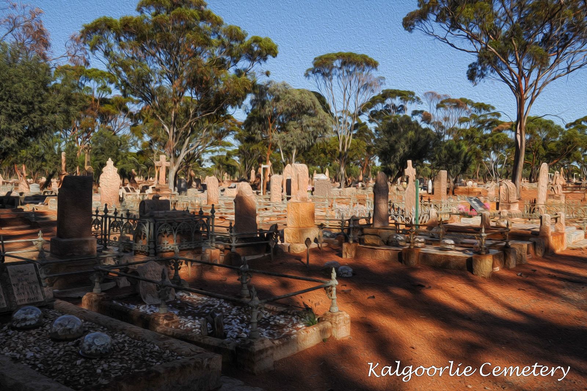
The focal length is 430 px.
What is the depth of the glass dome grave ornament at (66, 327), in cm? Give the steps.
Edge pixels: (50, 329), (83, 329)
Actual size ≈ 37.8 cm
Size in pixels = 83 - 50 = 33 px
Depth = focal length · actual size / size in pixels = 430 · 37.8 / 33 = 492.5 cm
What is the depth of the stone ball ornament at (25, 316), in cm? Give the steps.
Edge pixels: (11, 318), (42, 318)
Actual size ≈ 37.7 cm
Size in pixels = 42 - 11 = 31 px
Depth = focal length · actual size / size in pixels = 430 · 37.7 / 31 = 522.9 cm
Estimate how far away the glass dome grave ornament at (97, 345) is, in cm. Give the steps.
Edge pixels: (80, 345), (112, 345)
Actual size ≈ 32.5 cm
Size in pixels = 112 - 80 = 32 px
Depth = focal length · actual size / size in pixels = 430 · 32.5 / 32 = 436.7 cm
